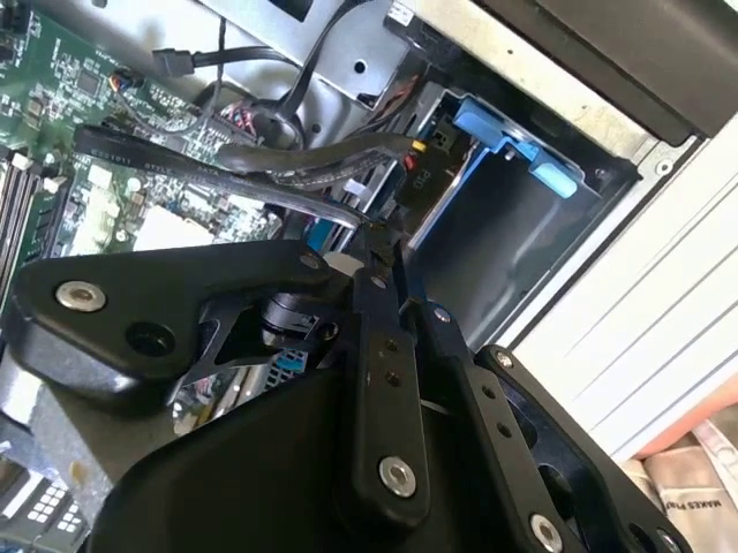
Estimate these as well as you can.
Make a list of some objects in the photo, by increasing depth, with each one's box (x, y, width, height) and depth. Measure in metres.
1. black cable: [75, 126, 295, 102], 0.134 m
2. black cable: [217, 134, 199, 40], 0.146 m
3. black cable: [270, 152, 122, 39], 0.157 m
4. black cable: [277, 0, 95, 121], 0.204 m
5. black cable: [191, 46, 109, 22], 0.250 m
6. black cable: [115, 17, 111, 119], 0.276 m
7. green circuit board: [0, 0, 278, 300], 0.295 m
8. beige printed fabric: [623, 406, 115, 147], 0.544 m

